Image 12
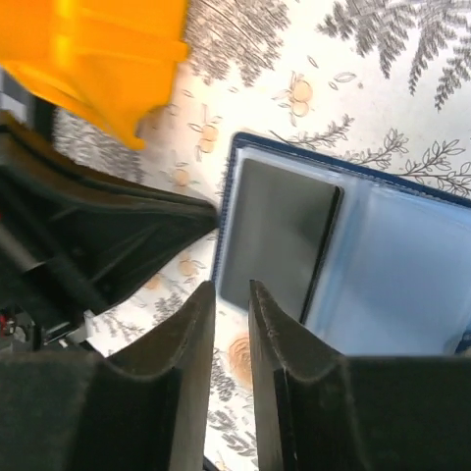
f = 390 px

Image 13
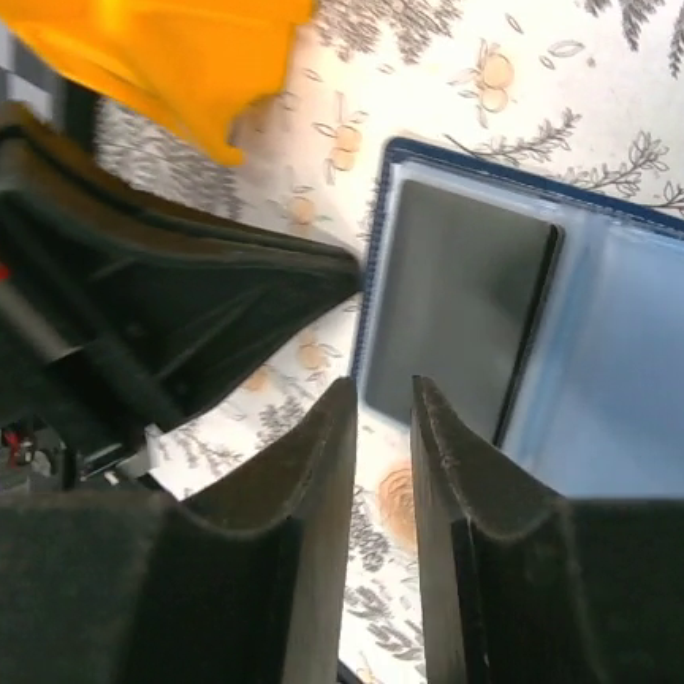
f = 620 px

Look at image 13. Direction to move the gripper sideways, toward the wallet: right.
